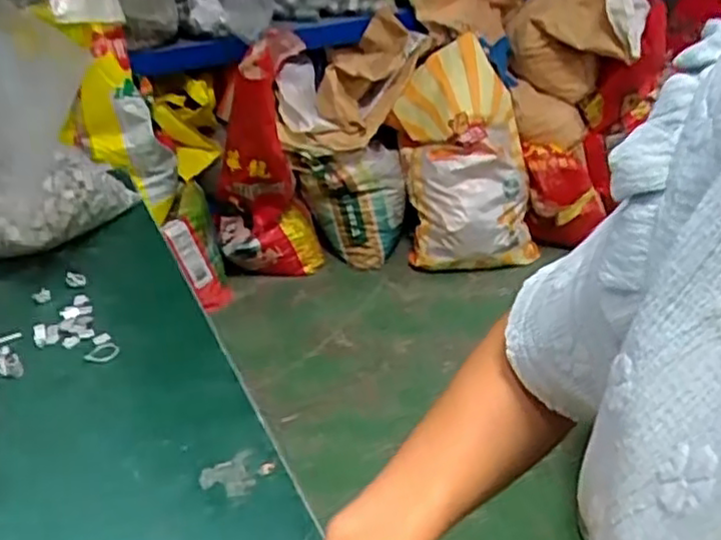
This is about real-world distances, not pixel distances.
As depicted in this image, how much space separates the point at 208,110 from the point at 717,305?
5.648 feet

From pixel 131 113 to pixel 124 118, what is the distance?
0.018 m

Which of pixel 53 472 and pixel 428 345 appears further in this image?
pixel 428 345

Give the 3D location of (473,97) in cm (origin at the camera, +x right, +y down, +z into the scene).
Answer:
(28.7, -44.0, 179.4)

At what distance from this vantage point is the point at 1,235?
0.597 metres

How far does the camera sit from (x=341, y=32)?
6.057 ft

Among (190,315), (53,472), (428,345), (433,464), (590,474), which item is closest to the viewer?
(590,474)

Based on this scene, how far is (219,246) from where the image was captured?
1866mm

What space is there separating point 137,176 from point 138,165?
0.102 feet

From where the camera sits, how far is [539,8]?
1822 mm

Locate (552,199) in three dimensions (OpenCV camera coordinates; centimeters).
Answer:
(51.3, -18.9, 188.1)

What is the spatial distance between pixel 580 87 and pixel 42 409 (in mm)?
1644

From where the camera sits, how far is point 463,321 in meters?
1.740

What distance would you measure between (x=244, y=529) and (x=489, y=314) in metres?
1.401

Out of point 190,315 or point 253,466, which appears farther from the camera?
point 190,315

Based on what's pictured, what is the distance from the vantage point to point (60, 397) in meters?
0.504

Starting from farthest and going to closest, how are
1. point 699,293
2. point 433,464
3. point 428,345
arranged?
1. point 428,345
2. point 433,464
3. point 699,293

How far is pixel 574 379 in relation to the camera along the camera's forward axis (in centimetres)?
35.7

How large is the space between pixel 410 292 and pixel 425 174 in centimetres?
33.1

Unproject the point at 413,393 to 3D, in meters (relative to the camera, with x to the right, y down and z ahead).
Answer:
(0.114, 0.267, 1.520)

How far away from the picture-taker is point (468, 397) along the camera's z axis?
16.02 inches

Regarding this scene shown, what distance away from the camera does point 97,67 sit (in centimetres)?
146.5

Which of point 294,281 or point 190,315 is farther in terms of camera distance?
point 294,281
